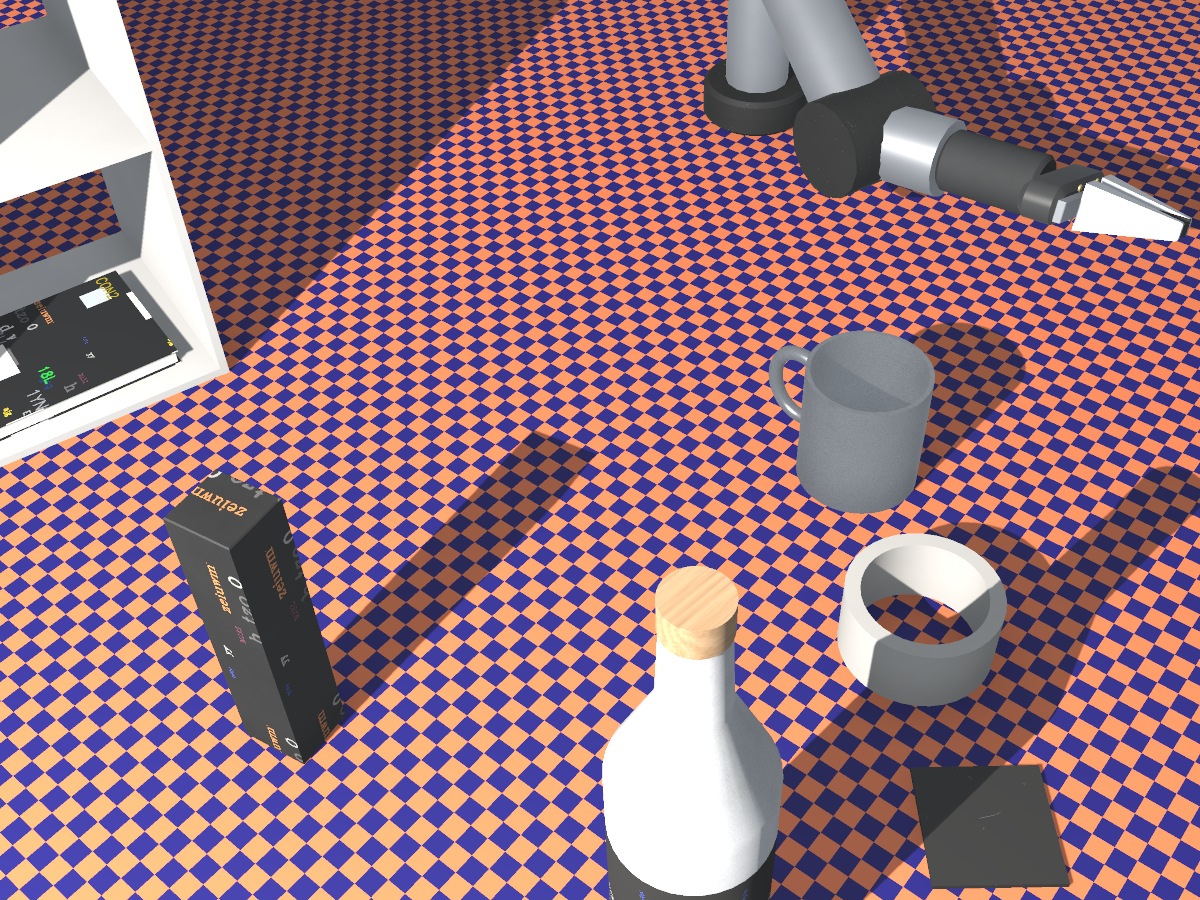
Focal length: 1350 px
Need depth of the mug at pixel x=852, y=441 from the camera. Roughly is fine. about 87 centimeters
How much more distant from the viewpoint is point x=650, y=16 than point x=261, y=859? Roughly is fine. about 68 centimeters
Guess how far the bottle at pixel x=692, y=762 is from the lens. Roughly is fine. about 52 centimeters
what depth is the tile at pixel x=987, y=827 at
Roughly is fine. about 74 centimeters
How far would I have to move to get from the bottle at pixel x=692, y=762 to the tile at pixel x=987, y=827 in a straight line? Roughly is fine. about 30 centimeters
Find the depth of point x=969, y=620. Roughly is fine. about 84 centimeters
